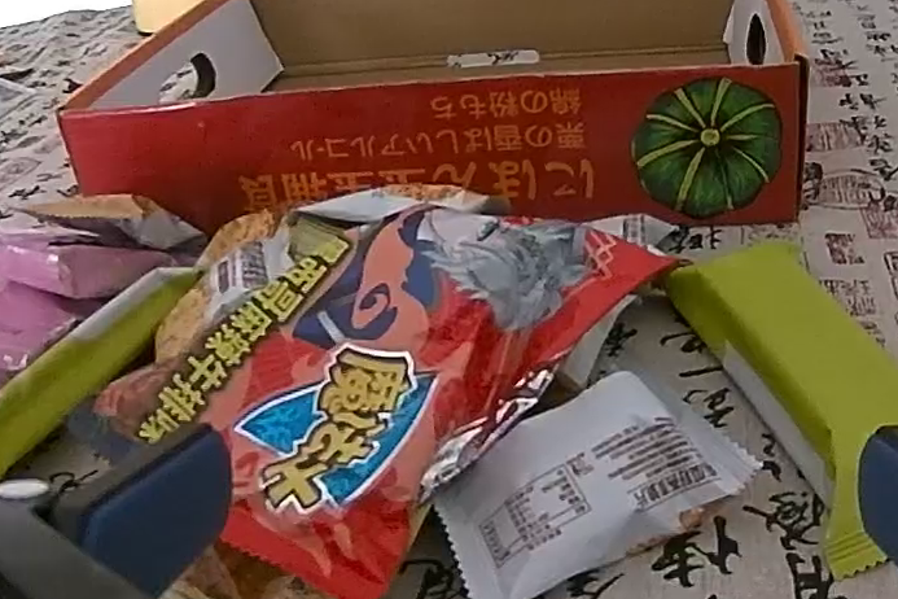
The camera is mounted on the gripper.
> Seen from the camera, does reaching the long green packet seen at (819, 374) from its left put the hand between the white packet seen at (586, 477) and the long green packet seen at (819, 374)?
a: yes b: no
a: yes
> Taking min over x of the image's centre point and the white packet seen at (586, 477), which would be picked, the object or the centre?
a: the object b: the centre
b: the centre
